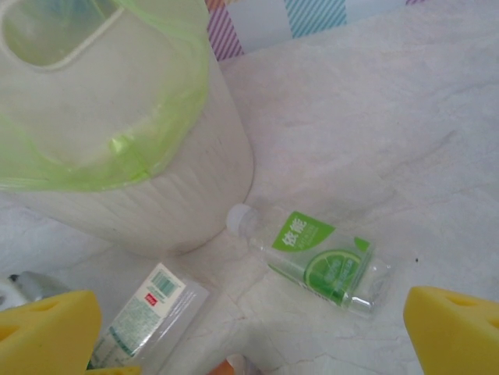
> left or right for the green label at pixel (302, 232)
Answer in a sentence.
To center on the green label at pixel (302, 232), the arm must translate right.
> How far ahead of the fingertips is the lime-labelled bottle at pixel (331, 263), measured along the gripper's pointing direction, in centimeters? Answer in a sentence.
Projected onto the approach axis, the distance from the fingertips to the lime-labelled bottle at pixel (331, 263) comes to 12.6 cm.
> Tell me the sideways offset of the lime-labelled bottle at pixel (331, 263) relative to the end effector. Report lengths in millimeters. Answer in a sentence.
Lining my fingers up with the lime-labelled bottle at pixel (331, 263) takes a sideways move of 67 mm right.
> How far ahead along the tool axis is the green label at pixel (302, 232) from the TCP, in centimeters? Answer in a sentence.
Measured along the approach axis, the fingertips are short of the green label at pixel (302, 232) by 15.4 cm.
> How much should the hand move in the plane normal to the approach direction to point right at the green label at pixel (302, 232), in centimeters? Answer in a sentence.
The in-plane displacement from the gripper axis to the green label at pixel (302, 232) amounts to 4.7 cm right and 7.9 cm down.
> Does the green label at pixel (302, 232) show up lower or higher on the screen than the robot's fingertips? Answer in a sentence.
The green label at pixel (302, 232) is higher in the photo.
